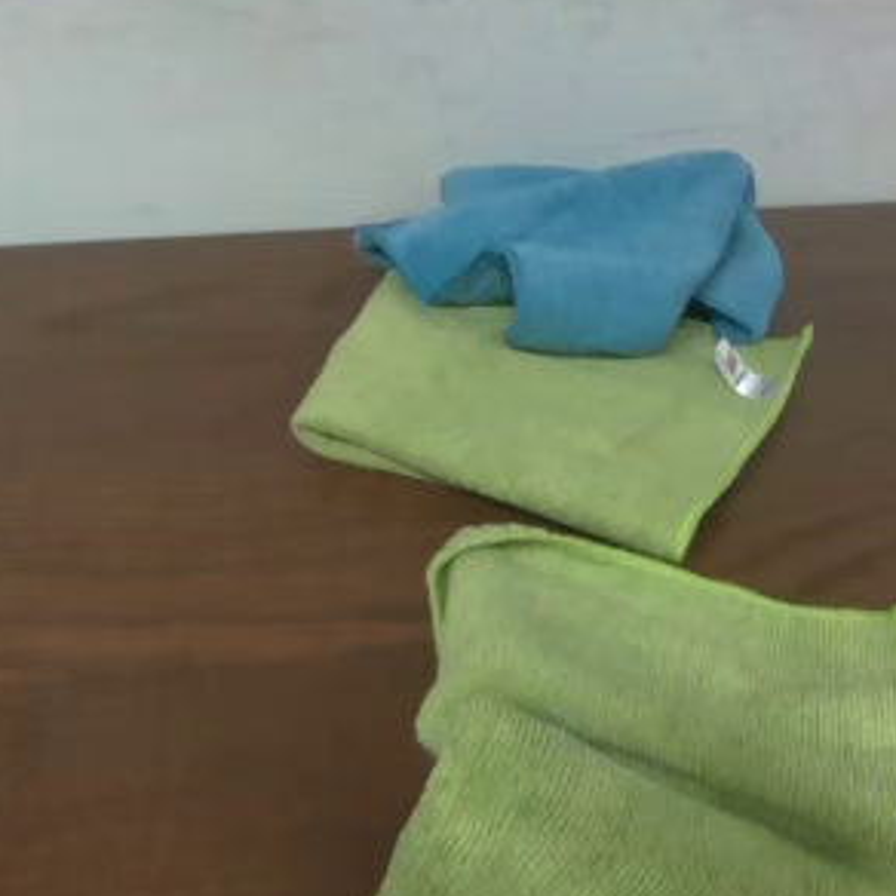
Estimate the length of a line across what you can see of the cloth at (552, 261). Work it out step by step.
Physical span ≈ 19.3 cm
Edge pixels: (396, 271), (776, 247)
Span in pixels = √((776 - 396)² + (271 - 247)²) = 381 px
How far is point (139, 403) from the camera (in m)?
0.45
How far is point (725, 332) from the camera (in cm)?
47.4
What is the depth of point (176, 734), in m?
0.30
